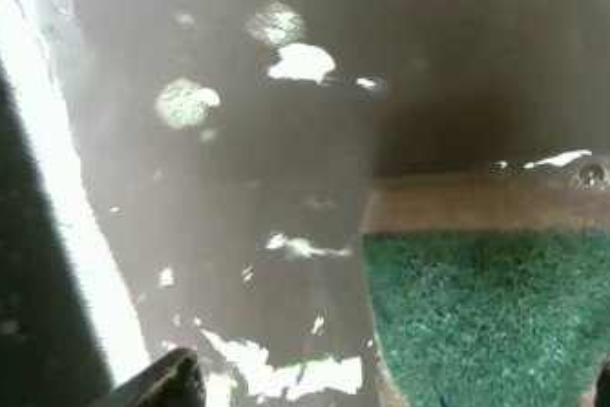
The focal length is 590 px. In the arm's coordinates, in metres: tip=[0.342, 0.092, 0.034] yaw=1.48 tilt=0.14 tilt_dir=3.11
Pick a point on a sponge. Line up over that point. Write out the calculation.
Sponge: pixel (514, 261)
Where the gripper would land: (396, 339)
Gap right in the image ≈ 0.020 m
Gap up in the image ≈ 0.016 m
Image right, in the arm's axes = (cos(yaw), sin(yaw)) = (cos(1.48), sin(1.48)) = (0.091, 0.996)
Image up, in the arm's axes = (-sin(yaw), cos(yaw)) = (-0.996, 0.091)
Move = gap right × image right + gap up × image up = 0.020 × (0.091, 0.996) + 0.016 × (-0.996, 0.091) = (-0.014, 0.021) m
New position = tip + move = (0.342, 0.092) + (-0.014, 0.021) = (0.328, 0.113) m
Distance to move = √((-0.014)² + 0.021²) = 0.025 m
Already lined up (within 0.02 m)? 0.025 ≥ 0.02, so no
